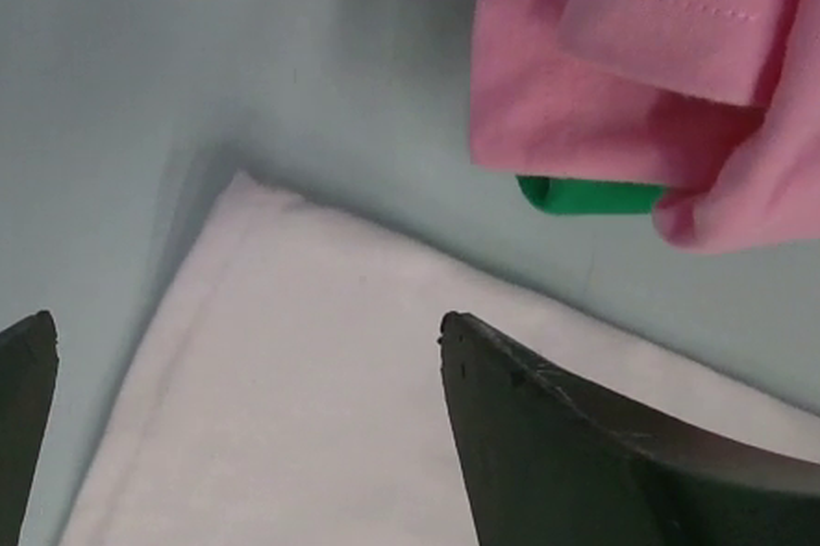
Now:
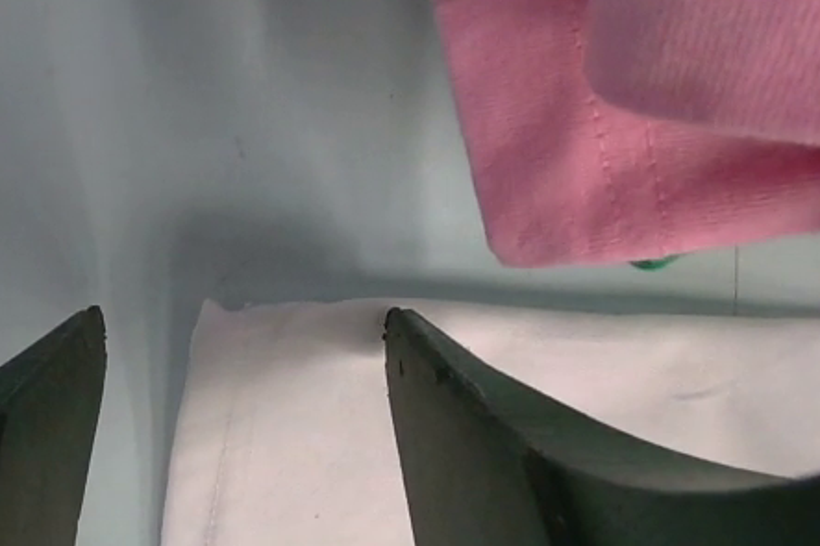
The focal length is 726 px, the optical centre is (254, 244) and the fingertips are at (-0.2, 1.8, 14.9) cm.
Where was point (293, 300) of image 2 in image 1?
[298, 193]
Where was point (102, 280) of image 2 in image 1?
[158, 154]
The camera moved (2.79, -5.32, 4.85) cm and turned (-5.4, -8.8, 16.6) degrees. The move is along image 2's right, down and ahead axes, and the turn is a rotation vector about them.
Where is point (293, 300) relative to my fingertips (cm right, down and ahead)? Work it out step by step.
In image 1: (298, 193)
Lens distortion: small
Corrected for the turn = (298, 193) rotated by (5.4, 8.8, -16.6) degrees = (384, 95)
Parallax in y = 95 − 300 = -205 px
Pixels from centre = 95 − 244 = -149 px
Depth = (focal length × move down − pixels from centre × move ahead) ÷ parallax = (726 × (-5.32) − (-149) × 4.85) ÷ (-205) = (-3862.32 − (-722.65)) ÷ (-205) = -3139.67 ÷ (-205) = 15.3 cm
Right of the camera = (x − centre x) × depth ÷ focal length = (293 − 254) × 15.3 ÷ 726 = 0.8 cm
Down from the camera = (y − centre y) × depth ÷ focal length = (300 − 244) × 15.3 ÷ 726 = 1.2 cm
Offset = (right, down, depth) − fingertips = (0.8, 1.2, 15.3) − (-0.2, 1.8, 14.9) = (1.0, -0.6, 0.4) cm
Between the fingers? maybe
